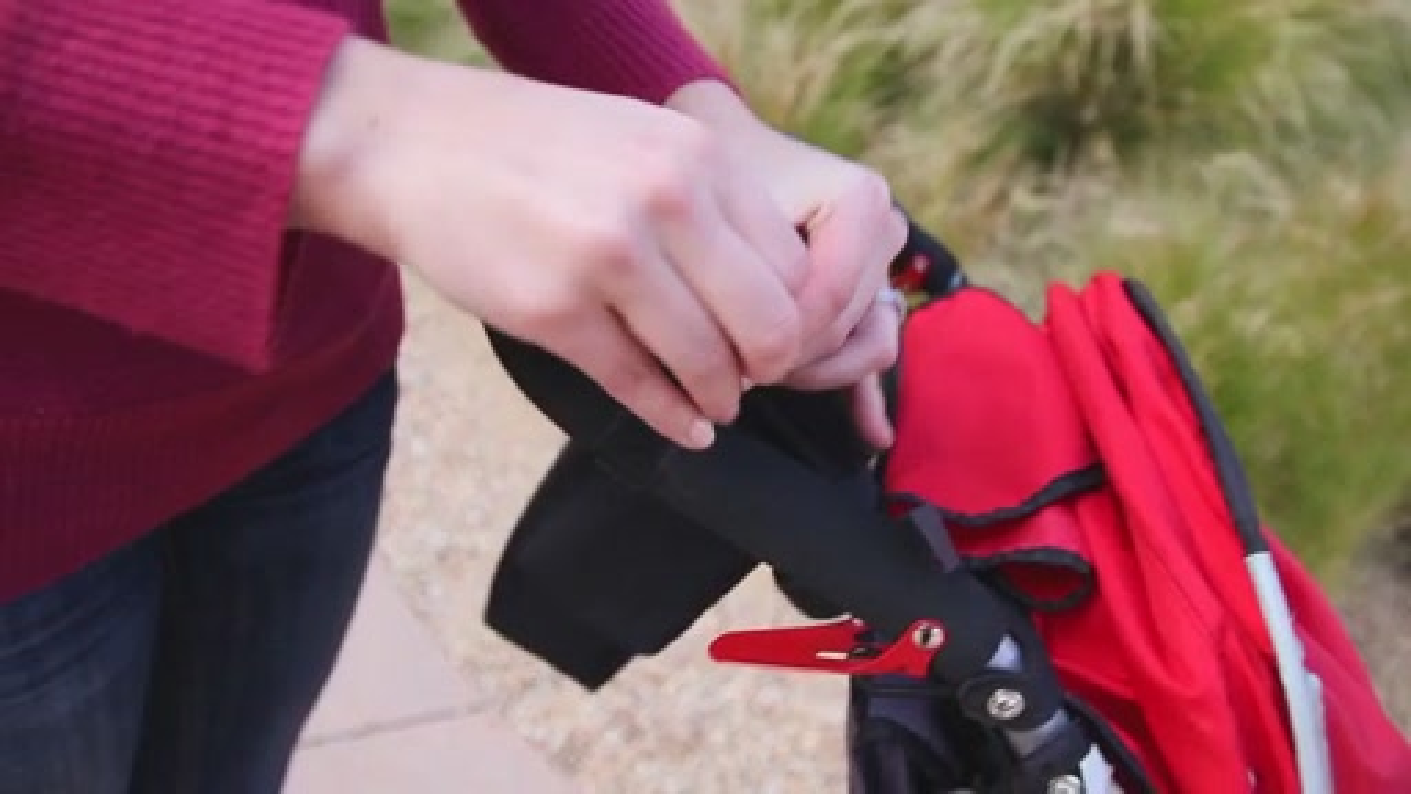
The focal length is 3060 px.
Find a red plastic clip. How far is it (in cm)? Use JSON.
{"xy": [833, 649], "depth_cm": 94.9}
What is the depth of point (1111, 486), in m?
1.042
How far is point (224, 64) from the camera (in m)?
0.680
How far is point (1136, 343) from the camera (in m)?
1.095
